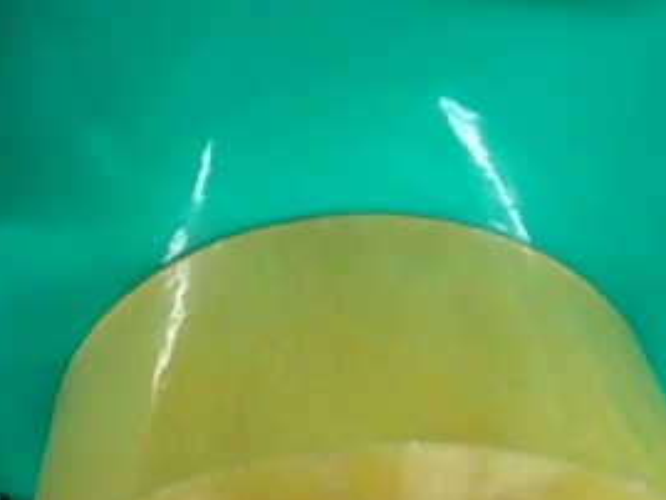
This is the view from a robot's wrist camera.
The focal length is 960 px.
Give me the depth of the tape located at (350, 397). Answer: 119 mm
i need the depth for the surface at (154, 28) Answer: 131 mm
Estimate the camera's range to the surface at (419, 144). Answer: 146 mm
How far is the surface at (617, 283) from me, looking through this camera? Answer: 163 mm
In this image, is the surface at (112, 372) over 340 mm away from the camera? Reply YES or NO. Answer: NO
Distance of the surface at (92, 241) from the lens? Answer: 150 mm
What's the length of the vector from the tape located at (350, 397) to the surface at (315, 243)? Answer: 32 mm
